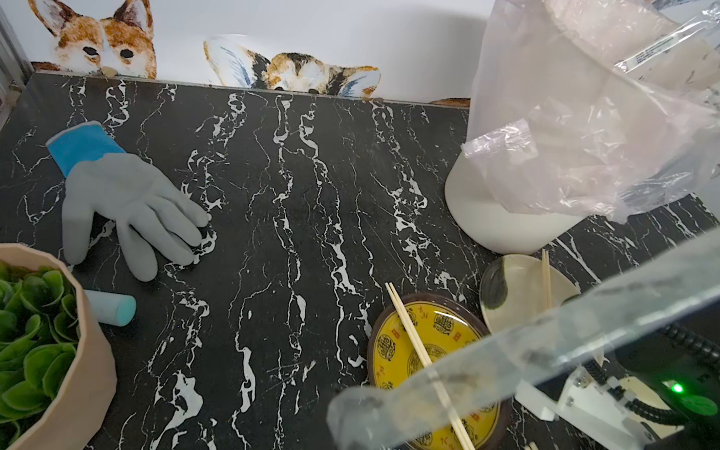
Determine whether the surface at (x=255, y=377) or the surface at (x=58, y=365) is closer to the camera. the surface at (x=58, y=365)
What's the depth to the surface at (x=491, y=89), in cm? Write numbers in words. thirty-four centimetres
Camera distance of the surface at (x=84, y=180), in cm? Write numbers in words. thirty-five centimetres
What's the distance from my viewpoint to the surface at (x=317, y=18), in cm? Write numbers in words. fifty-one centimetres
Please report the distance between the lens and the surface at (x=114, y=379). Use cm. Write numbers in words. twenty-seven centimetres
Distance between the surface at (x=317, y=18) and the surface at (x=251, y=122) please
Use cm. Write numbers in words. eighteen centimetres
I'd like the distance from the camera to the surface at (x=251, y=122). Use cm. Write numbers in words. forty-nine centimetres
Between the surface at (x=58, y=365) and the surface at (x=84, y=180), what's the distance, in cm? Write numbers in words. twenty-three centimetres
